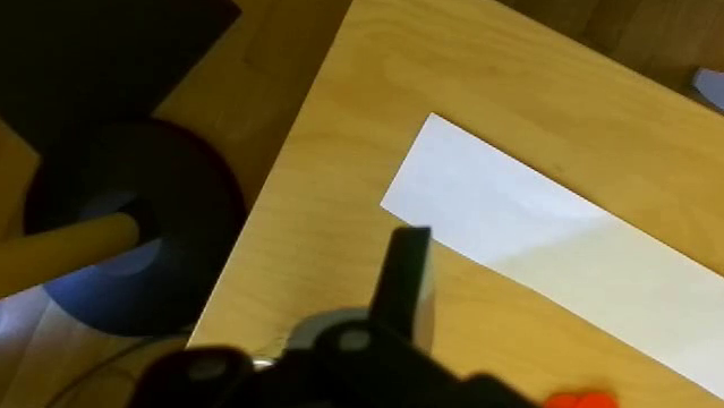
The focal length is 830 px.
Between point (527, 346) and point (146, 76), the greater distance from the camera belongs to point (146, 76).
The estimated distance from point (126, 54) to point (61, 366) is 0.57m.
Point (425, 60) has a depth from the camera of 0.56m.
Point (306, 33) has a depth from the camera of 1.38m.
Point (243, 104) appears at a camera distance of 1.43m.
